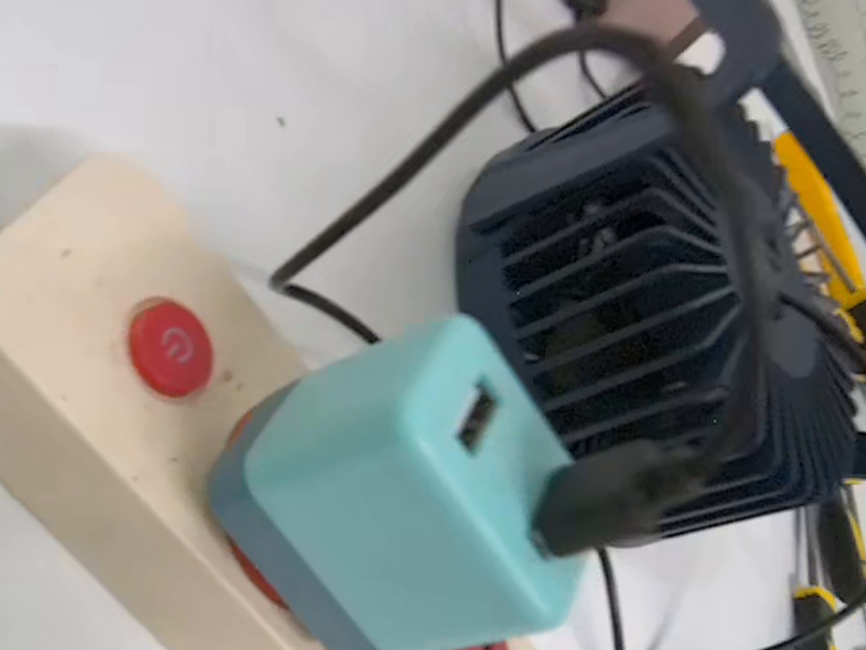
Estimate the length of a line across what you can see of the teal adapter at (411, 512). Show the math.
Real span ≈ 5.0 cm
Endpoints: (281, 598), (546, 424)
Span in the image = √((546 − 281)² + (598 − 424)²) = 317 px
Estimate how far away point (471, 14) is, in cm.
32.0
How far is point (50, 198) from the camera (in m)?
0.146
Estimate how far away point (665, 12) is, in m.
0.370
